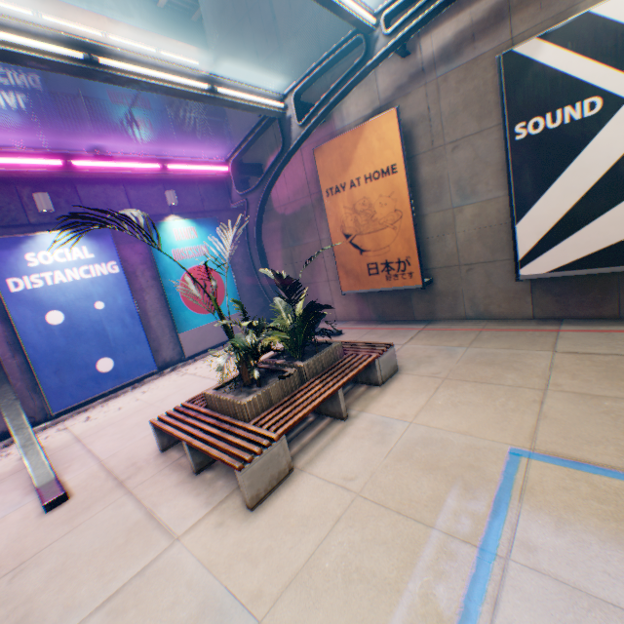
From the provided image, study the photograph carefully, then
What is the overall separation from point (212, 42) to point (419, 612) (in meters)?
15.9

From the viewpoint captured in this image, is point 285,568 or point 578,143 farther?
point 578,143

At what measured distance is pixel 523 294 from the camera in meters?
7.56

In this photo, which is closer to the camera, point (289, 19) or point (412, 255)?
point (412, 255)

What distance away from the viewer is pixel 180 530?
3.65 meters

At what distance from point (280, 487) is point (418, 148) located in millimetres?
8299

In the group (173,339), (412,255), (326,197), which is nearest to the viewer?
(412,255)

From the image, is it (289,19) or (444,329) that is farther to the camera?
(289,19)

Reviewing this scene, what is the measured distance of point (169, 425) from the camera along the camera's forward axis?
496cm

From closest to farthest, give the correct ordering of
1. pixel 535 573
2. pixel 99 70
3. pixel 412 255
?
1. pixel 535 573
2. pixel 99 70
3. pixel 412 255

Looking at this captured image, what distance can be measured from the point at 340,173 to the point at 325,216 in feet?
6.46

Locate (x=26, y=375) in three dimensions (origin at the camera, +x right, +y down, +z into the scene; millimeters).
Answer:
(-6830, 1530, 7473)

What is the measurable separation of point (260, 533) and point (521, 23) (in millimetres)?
9827

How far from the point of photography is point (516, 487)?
324cm

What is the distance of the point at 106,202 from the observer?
8766 mm

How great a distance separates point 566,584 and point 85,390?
9807 mm

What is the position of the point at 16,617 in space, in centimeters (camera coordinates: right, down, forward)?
(-290, 300, 306)

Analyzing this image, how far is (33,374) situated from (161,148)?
7409 mm

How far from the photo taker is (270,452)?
12.9 ft

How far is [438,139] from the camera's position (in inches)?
305

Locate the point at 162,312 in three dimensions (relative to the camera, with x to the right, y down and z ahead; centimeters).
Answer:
(-472, 2, 984)

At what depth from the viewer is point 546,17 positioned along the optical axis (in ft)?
19.6

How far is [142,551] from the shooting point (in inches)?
137
